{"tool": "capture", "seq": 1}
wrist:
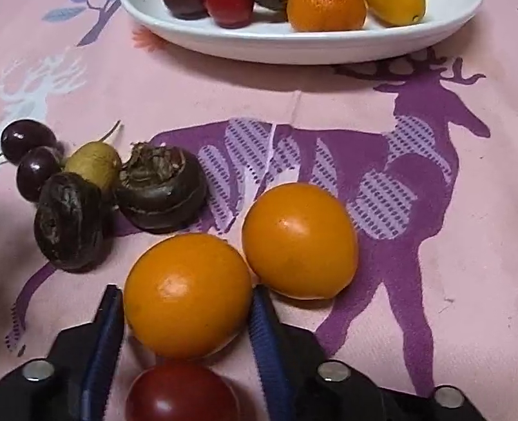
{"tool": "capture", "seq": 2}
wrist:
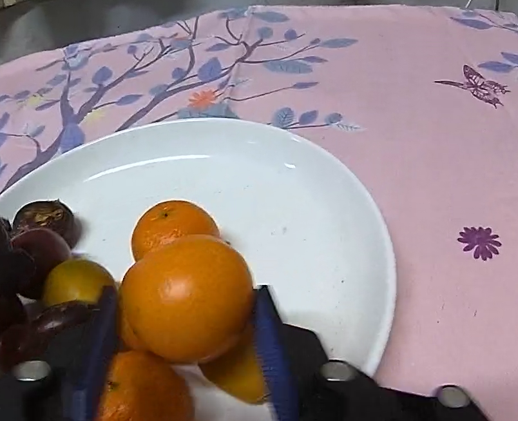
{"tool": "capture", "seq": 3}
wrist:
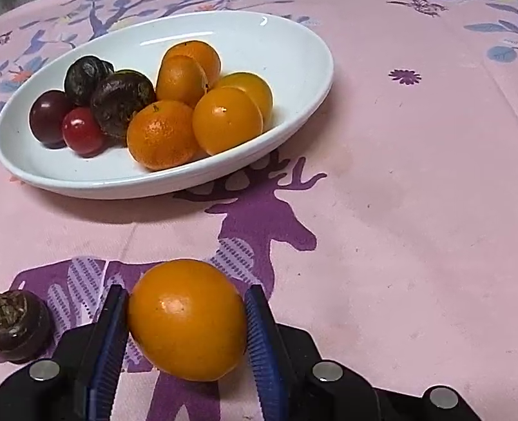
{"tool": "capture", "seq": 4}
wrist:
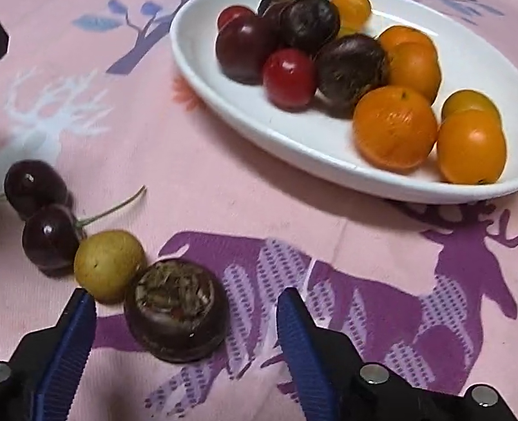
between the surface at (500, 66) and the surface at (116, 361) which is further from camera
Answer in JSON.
{"result": "surface at (500, 66)"}
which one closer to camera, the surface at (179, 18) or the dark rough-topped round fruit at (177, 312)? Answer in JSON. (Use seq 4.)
{"result": "dark rough-topped round fruit at (177, 312)"}
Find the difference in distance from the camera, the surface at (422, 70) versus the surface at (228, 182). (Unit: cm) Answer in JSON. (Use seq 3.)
{"result_cm": 6.7}
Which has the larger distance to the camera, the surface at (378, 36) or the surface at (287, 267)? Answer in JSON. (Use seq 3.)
{"result": "surface at (378, 36)"}
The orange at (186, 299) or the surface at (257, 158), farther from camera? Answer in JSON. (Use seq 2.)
{"result": "surface at (257, 158)"}
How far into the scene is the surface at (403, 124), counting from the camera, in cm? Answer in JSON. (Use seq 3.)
{"result_cm": 24.8}
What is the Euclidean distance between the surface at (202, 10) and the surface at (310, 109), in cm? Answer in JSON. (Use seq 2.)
{"result_cm": 73.8}
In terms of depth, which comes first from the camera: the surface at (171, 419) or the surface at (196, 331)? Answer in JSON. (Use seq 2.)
{"result": "surface at (196, 331)"}
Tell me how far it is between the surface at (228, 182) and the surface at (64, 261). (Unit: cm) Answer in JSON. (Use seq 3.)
{"result_cm": 10.2}
